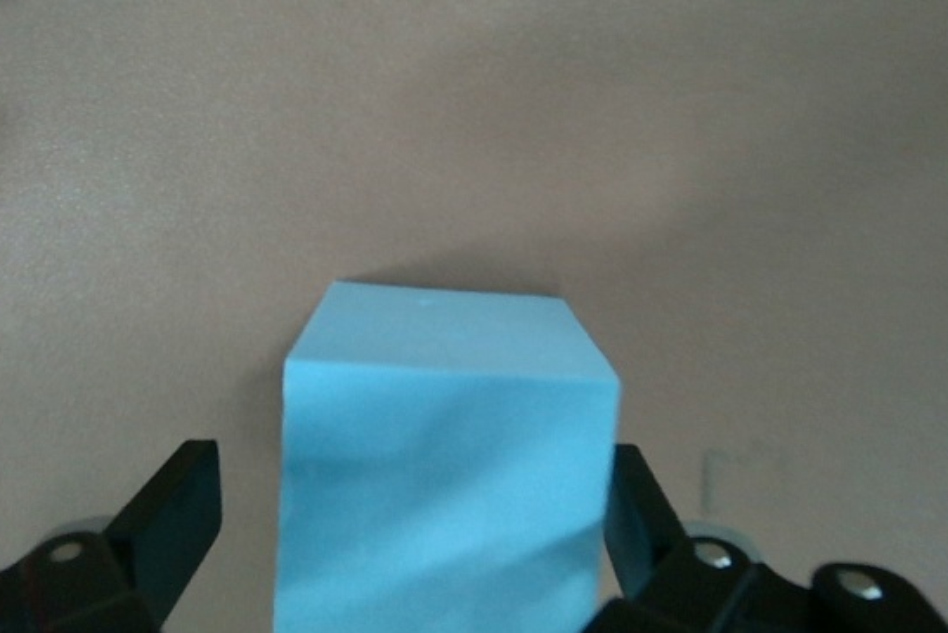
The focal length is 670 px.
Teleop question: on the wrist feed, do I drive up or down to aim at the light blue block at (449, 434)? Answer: up
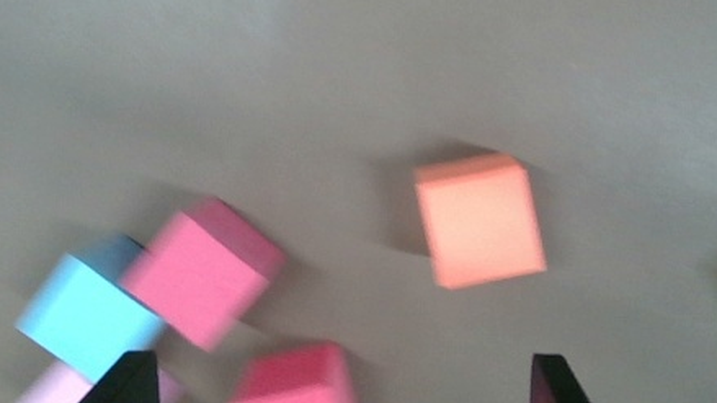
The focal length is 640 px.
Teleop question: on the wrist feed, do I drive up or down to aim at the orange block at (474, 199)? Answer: up
